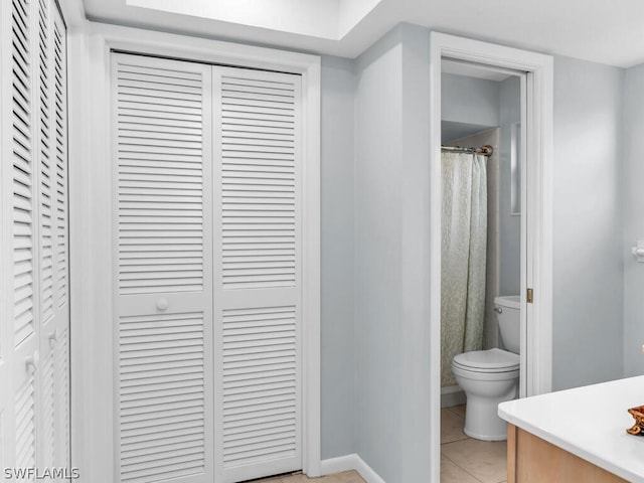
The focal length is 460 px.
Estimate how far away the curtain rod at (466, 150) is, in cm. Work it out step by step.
Edges: (441, 151), (493, 151)
True size ≈ 39.5 cm
Apparent size = 493 - 441 = 52 px
Distance from the camera = focal length × true size / apparent size = 460 × 39.5 / 52 = 349.4 cm
